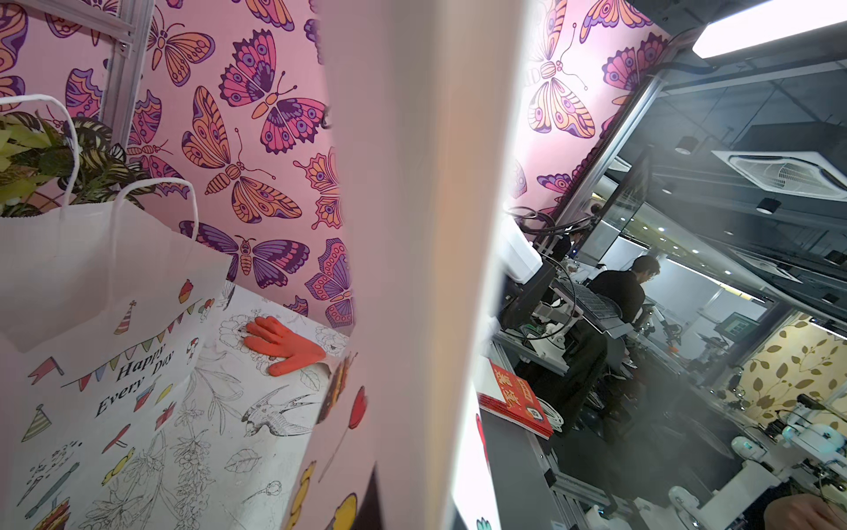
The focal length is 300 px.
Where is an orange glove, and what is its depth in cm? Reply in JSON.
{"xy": [285, 344], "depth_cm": 64.3}
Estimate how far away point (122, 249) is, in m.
0.350
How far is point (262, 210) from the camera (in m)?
0.719
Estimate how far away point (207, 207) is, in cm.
71.6
